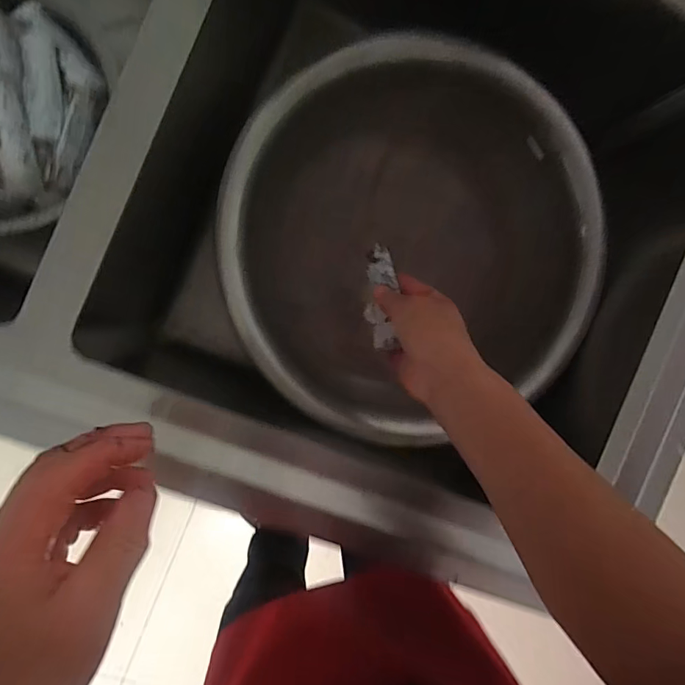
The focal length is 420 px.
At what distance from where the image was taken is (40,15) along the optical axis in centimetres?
47.0

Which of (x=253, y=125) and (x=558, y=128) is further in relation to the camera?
(x=558, y=128)

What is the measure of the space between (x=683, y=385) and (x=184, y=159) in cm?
61.6

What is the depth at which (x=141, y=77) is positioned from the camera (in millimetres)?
339

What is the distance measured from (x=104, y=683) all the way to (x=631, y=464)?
1448mm

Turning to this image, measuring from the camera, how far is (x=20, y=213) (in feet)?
1.558

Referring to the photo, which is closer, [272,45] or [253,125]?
[253,125]

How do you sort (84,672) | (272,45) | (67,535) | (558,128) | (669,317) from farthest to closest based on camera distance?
(272,45), (558,128), (669,317), (67,535), (84,672)

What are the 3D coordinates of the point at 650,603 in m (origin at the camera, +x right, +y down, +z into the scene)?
(0.211, 0.179, 0.288)

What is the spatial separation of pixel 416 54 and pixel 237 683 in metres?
0.793

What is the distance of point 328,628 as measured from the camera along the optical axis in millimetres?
539

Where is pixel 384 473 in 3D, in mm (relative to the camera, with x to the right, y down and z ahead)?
(49, 155, 497)

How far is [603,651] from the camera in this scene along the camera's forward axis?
11.71 inches

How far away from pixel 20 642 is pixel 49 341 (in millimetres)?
225

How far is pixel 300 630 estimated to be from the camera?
1.804ft

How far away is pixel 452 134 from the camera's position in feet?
1.823

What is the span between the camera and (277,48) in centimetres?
56.7

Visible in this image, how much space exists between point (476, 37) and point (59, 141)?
0.690 metres

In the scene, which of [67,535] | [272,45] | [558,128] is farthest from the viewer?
[272,45]

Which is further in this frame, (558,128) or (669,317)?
(558,128)

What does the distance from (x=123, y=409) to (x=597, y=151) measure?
0.751 m

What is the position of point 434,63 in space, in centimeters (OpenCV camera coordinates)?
(10.7, -32.7, 49.2)

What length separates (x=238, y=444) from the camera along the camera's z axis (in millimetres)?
446
